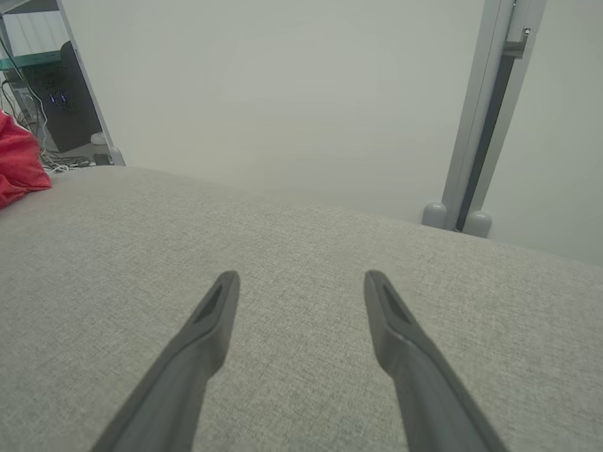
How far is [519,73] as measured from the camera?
1.416 feet

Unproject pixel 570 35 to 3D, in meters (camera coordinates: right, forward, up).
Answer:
(0.328, 0.387, 0.233)

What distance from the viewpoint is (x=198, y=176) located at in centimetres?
86.3

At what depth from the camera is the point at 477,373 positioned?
0.14m

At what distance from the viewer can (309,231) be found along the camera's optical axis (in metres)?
0.27

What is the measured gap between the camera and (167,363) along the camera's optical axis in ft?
0.22

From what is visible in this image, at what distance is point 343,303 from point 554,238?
49.4 cm

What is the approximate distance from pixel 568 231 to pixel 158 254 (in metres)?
0.58

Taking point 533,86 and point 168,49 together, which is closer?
point 533,86

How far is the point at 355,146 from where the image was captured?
600 mm

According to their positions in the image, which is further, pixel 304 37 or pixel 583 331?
pixel 304 37

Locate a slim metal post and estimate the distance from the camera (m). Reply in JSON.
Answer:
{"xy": [480, 110], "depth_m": 0.479}

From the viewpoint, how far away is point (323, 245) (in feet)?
0.80

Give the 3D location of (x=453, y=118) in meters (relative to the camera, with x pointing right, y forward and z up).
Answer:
(0.235, 0.499, 0.166)

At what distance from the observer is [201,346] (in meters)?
0.07

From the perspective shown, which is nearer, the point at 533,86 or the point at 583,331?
the point at 583,331

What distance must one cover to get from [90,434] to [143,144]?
93.8cm

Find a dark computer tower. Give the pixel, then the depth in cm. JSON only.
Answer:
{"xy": [54, 100], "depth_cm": 174.6}

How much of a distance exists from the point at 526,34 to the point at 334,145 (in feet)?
1.05
